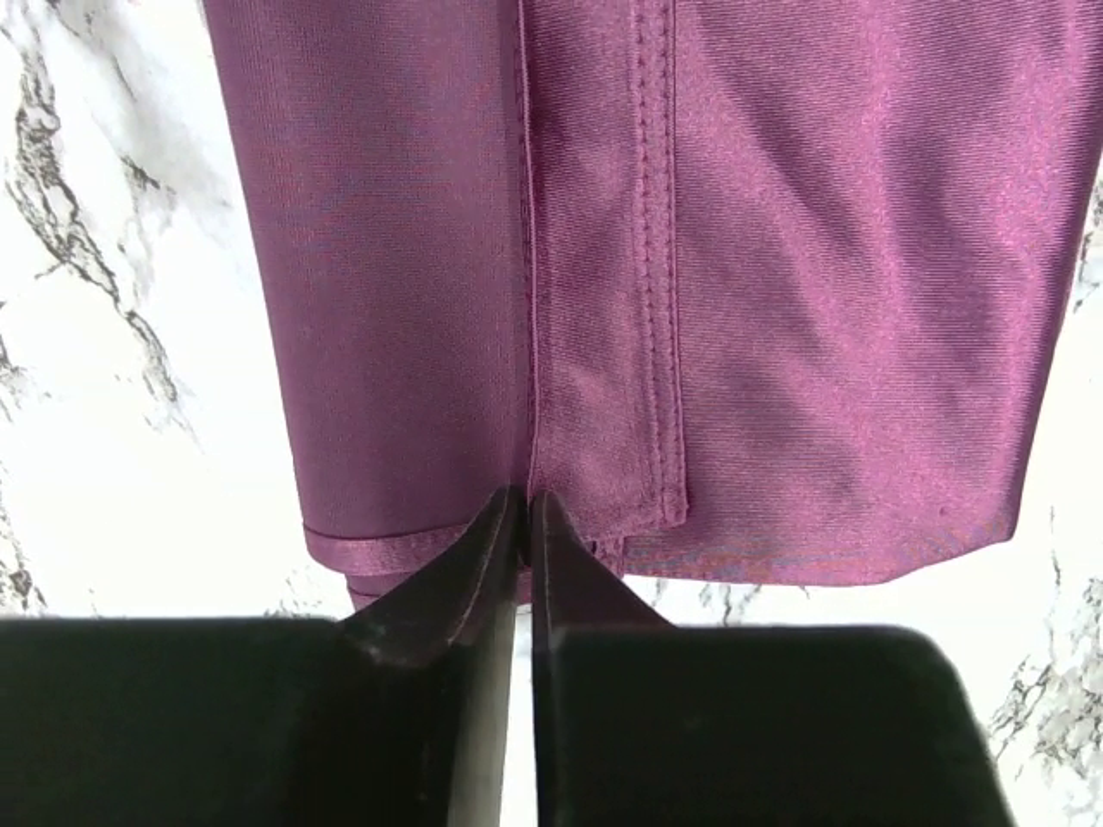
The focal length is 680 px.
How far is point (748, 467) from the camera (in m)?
0.143
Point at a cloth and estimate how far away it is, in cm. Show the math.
Position in the image: (710, 271)
Edges: (267, 301), (1065, 301)
Apparent size = 1065 - 267 = 798 px
True size: about 16.5 cm
Depth = focal length * true size / apparent size = 680 * 16.5 / 798 = 14.1 cm
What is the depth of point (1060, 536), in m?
0.172
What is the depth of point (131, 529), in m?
0.166
